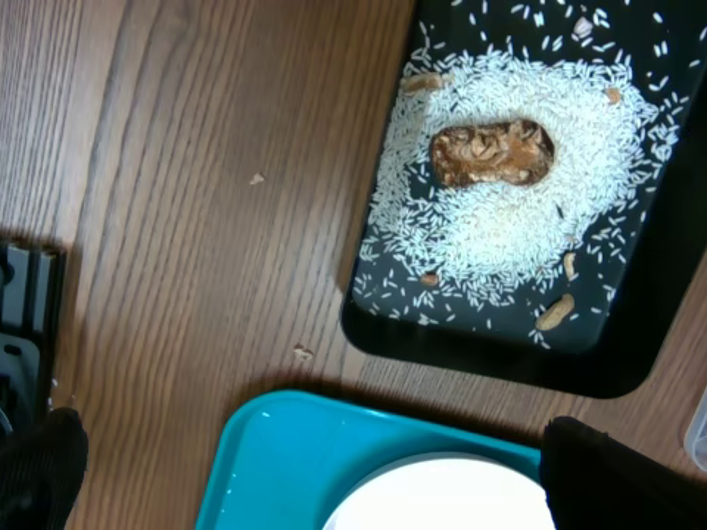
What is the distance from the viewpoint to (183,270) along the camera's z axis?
0.986ft

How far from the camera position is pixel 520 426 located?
345 mm

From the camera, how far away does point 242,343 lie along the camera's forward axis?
31.6 centimetres

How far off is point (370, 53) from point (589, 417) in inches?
11.21

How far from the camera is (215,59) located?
0.886 ft

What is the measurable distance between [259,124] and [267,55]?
39 mm

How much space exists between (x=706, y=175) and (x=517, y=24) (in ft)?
0.448

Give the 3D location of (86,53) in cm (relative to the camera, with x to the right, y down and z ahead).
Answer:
(-15.5, -12.3, 26.4)

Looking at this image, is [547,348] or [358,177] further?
[547,348]

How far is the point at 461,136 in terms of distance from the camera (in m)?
0.271

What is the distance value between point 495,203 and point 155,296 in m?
0.223

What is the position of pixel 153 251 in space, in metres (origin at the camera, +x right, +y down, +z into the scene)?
(-0.128, -0.009, 0.296)

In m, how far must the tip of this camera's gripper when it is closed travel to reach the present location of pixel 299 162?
0.217

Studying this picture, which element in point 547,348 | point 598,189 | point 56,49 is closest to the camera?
point 56,49

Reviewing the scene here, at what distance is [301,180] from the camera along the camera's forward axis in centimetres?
29.1

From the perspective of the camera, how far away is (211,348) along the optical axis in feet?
1.035

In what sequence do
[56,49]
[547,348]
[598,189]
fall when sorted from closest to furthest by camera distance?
[56,49], [598,189], [547,348]

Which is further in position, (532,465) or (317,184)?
(532,465)

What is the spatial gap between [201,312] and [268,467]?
0.125 meters

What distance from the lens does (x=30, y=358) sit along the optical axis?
0.282 meters

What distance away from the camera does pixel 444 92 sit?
27.9 cm

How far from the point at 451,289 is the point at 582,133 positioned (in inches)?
4.69

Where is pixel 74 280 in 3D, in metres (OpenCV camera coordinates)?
(-0.182, 0.010, 0.297)

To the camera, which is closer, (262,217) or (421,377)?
(262,217)

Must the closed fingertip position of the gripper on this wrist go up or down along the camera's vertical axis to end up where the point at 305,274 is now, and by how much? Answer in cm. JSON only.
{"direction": "up", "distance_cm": 2.8}

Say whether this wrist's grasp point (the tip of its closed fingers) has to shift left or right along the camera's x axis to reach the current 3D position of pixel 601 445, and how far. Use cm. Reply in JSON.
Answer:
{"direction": "right", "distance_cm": 5.0}

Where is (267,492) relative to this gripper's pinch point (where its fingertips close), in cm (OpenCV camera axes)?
(-5.5, 13.3, 25.0)
